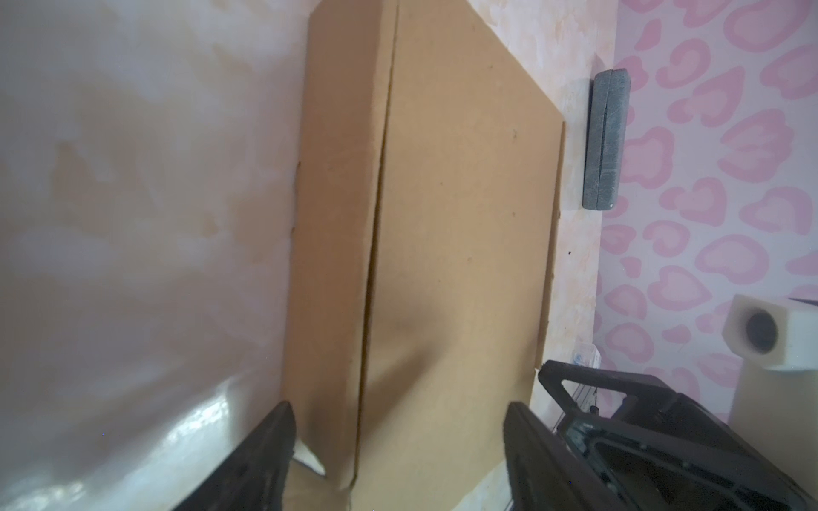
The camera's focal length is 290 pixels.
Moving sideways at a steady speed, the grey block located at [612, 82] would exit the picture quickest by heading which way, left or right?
Right.
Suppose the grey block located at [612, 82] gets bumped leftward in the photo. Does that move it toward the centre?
Yes.
